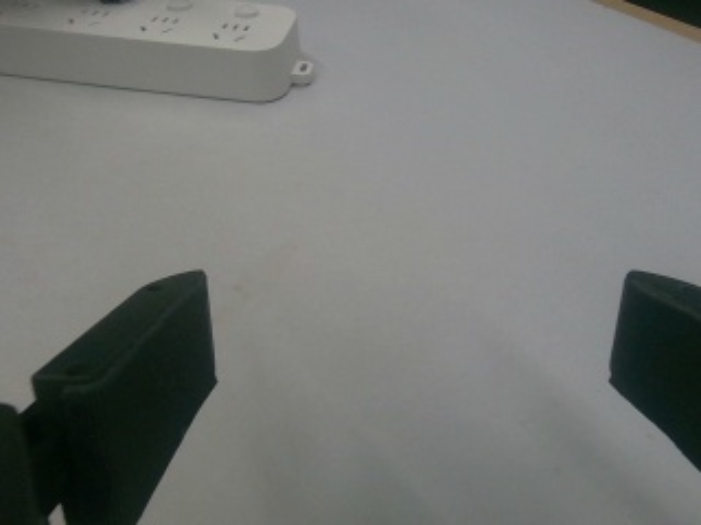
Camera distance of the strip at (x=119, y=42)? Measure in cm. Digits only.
26.2
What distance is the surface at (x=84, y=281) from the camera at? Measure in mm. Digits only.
182
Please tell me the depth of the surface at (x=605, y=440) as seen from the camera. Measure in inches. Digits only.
5.8
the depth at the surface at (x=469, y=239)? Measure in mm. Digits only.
208
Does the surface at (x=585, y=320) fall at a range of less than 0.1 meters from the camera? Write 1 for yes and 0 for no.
0
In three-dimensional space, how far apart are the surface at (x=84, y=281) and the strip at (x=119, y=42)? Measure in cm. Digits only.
15.3
